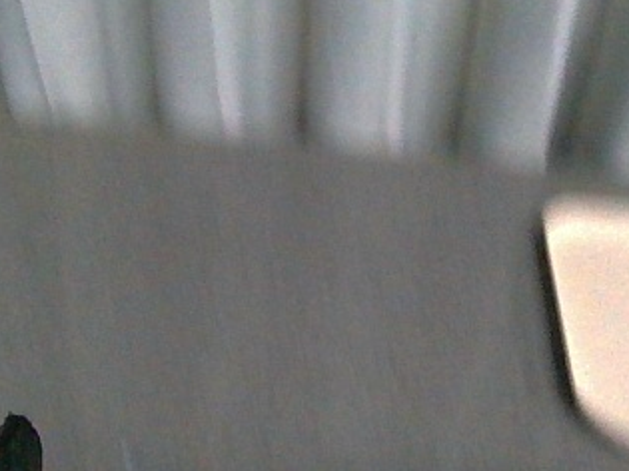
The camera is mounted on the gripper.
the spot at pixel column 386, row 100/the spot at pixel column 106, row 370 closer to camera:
The spot at pixel column 106, row 370.
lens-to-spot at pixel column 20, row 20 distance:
22.2 inches.
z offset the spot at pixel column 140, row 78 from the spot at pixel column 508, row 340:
7.6 inches.
